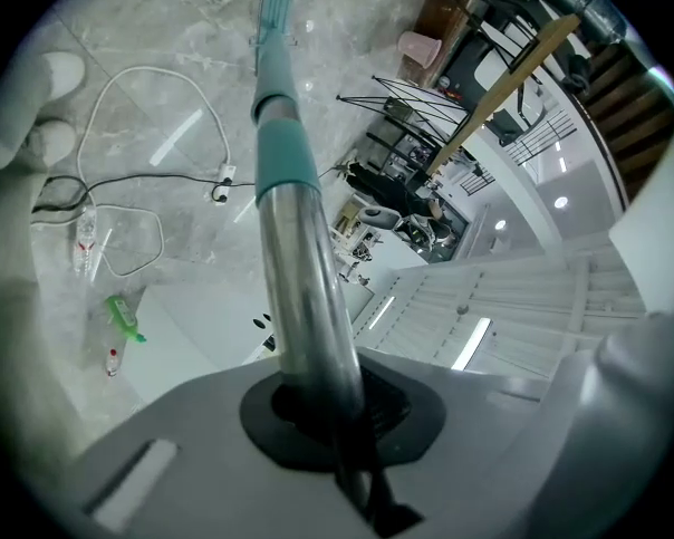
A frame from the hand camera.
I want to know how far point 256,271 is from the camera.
Depth: 1.72 meters.
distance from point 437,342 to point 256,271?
They're about 3.22 meters apart.
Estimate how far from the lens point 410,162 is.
That's 1.63 meters.
